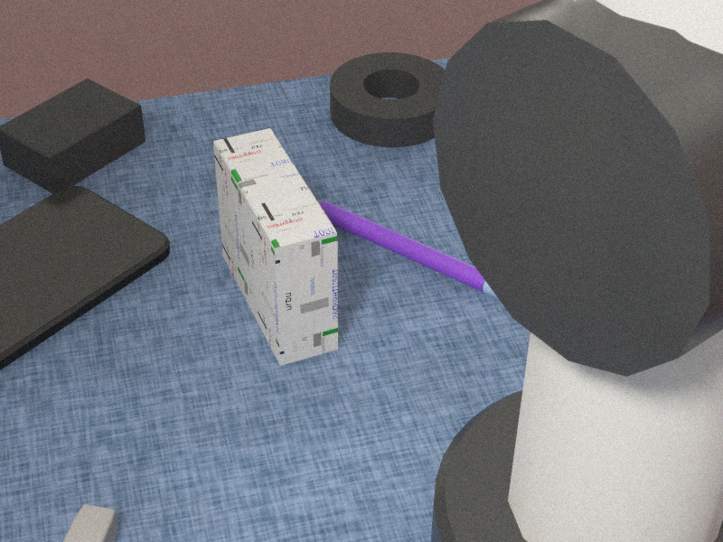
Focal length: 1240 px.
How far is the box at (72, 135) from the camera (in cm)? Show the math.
Physical size ~ 7.5 cm
Endpoints: (10, 169), (134, 102)
Size in the image = sqrt((134 - 10)**2 + (169 - 102)**2) = 141 px
Depth = focal length * physical size / size in the image = 1240 * 7.5 / 141 = 66.0 cm
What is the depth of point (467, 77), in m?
0.334
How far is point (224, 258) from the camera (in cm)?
61.3
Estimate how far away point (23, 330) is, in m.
0.563
